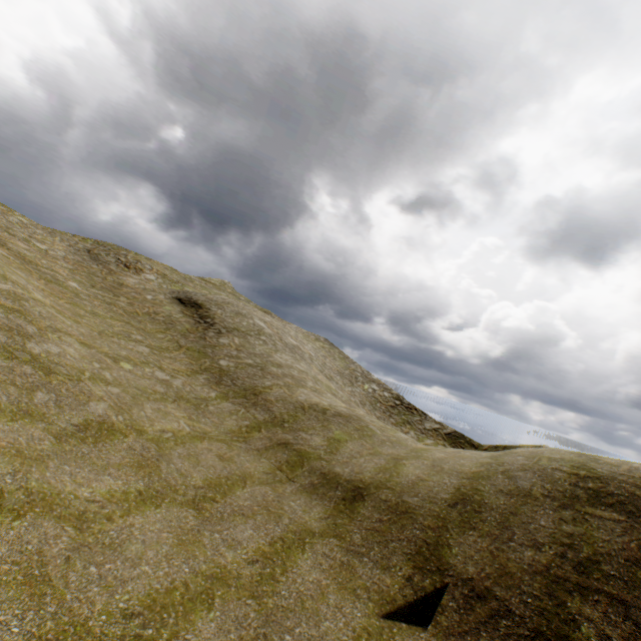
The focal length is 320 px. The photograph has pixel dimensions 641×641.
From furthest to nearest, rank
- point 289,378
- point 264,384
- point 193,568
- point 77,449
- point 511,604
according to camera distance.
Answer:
1. point 289,378
2. point 264,384
3. point 77,449
4. point 511,604
5. point 193,568

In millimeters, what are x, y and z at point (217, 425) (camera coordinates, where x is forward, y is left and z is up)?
(14844, 4755, -4847)

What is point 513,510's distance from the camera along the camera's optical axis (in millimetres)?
10758

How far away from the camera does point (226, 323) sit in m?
29.1

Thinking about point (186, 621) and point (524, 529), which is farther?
point (524, 529)

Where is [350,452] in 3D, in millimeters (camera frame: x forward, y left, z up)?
(14961, -1379, -6148)

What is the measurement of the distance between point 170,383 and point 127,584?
11.0m

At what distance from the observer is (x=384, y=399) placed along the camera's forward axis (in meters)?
39.5

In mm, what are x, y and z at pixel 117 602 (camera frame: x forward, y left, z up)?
(6109, 3866, -5374)

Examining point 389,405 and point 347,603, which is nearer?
point 347,603

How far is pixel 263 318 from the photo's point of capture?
35750 mm

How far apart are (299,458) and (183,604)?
24.5 feet

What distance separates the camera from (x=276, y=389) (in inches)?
781

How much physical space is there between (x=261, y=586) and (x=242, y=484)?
3.80m

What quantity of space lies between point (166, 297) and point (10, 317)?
1860 centimetres

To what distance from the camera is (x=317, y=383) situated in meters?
26.6

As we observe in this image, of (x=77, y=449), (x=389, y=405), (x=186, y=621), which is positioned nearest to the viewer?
(x=186, y=621)

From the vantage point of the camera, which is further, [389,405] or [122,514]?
[389,405]

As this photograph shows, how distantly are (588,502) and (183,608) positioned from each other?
12.6 metres

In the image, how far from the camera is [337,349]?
48469 mm

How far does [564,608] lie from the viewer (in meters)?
7.99

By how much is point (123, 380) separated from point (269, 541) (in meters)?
9.47

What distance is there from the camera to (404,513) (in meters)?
10.9
